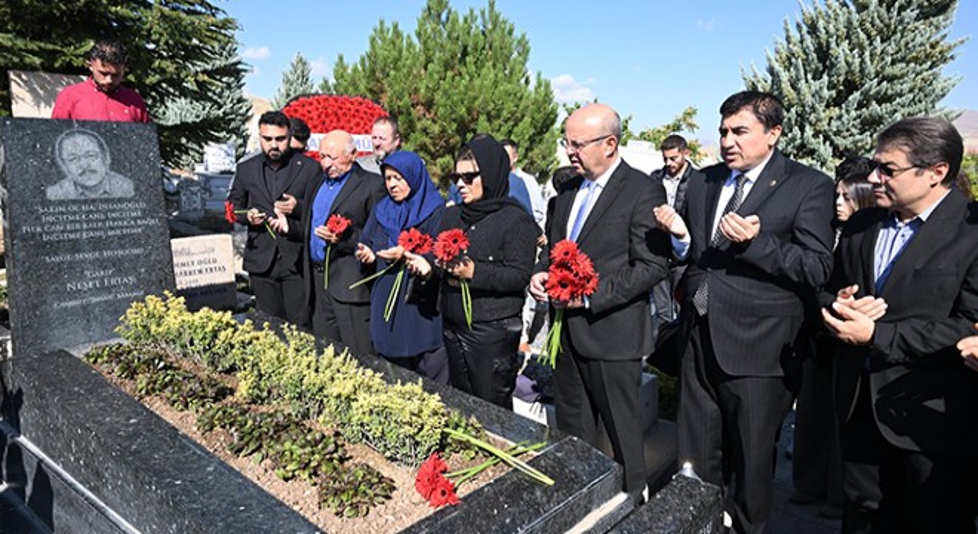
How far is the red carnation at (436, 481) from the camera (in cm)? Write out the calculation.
Edge pixels: (433, 453), (453, 505)
Real span ≈ 20.6 cm
Span in the image = √((453 − 433)² + (505 − 453)²) = 56 px
Focal length ≈ 600 px
Depth = focal length × real span / span in the image = 600 × 20.6 / 56 = 220.7 cm
